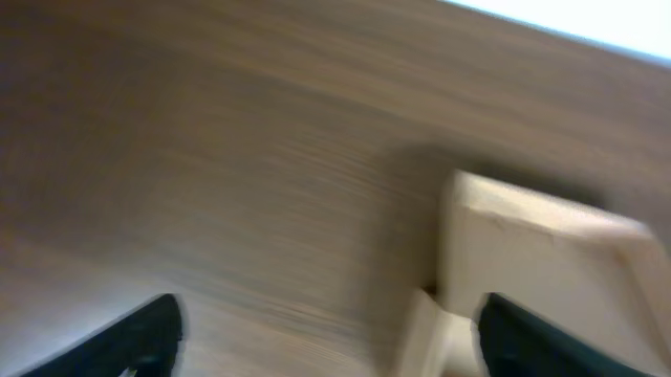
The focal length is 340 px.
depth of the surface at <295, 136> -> 401 millimetres.
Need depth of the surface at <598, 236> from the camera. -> 372 millimetres.
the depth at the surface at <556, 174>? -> 384 millimetres.
